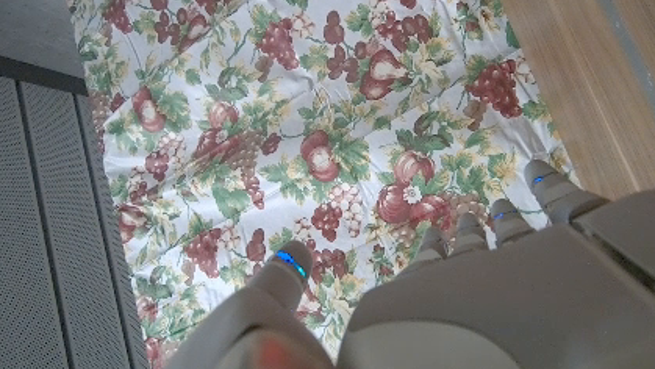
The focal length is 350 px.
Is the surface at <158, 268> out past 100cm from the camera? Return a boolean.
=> false
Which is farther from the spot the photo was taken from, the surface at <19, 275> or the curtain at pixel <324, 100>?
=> the surface at <19, 275>
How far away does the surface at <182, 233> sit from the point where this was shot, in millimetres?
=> 744mm
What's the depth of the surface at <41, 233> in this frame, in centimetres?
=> 135.2cm
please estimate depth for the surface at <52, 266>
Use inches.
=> 53.1in
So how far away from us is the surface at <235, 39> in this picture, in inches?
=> 27.7in
